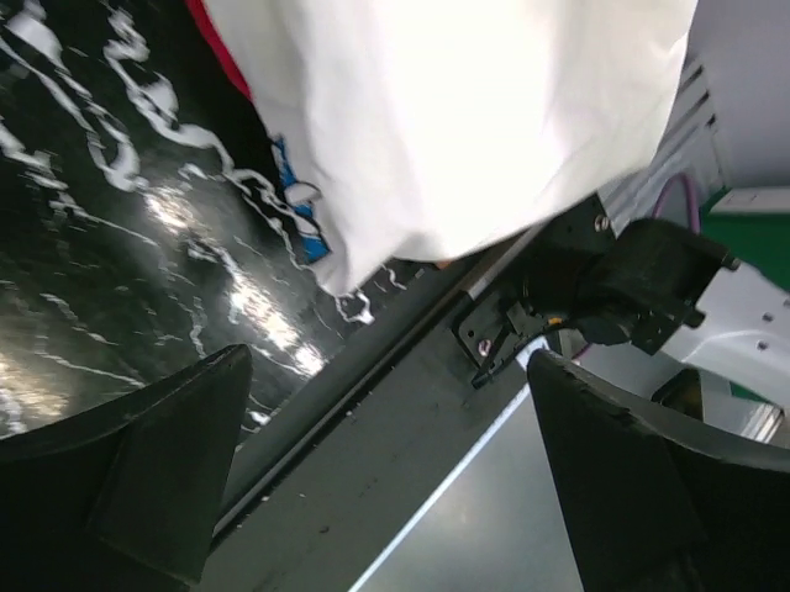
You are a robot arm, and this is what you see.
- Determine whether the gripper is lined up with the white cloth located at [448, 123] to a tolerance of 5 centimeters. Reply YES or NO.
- YES
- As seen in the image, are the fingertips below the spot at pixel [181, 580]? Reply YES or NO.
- NO.
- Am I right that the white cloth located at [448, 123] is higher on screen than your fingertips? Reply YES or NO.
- YES.
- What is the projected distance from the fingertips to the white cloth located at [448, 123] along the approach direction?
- 11.4 centimeters ahead.
